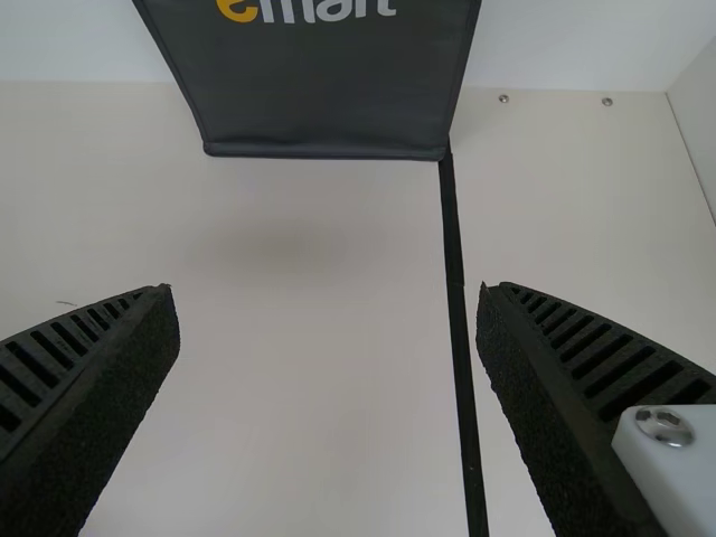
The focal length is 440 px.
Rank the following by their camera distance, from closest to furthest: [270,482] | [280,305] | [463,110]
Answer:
[270,482] → [280,305] → [463,110]

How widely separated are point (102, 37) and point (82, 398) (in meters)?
0.608

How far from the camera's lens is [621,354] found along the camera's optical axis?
81 mm

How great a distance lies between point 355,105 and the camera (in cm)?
47.0

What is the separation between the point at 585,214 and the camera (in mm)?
510

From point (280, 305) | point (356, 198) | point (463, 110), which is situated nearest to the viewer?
point (280, 305)

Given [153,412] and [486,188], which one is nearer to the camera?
[153,412]

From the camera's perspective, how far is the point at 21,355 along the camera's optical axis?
81 millimetres

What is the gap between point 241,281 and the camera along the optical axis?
46.8cm

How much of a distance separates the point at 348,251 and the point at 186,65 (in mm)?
244

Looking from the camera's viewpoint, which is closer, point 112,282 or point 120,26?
point 112,282

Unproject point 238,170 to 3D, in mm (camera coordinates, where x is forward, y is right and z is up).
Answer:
(529, -145, 117)

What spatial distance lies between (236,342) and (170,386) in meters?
0.073

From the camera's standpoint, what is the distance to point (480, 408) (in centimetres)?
41.5

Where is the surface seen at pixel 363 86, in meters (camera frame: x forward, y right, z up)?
(0.445, 0.004, 0.184)

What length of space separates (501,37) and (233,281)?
0.427 meters

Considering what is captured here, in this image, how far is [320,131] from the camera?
0.507 metres

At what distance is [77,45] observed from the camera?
0.540m

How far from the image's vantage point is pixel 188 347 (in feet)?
1.434

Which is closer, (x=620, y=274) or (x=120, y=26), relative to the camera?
(x=620, y=274)

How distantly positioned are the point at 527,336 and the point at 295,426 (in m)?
0.356

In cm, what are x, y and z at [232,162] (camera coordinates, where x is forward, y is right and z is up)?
(53.4, -15.4, 12.8)

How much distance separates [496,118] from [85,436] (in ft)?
1.936
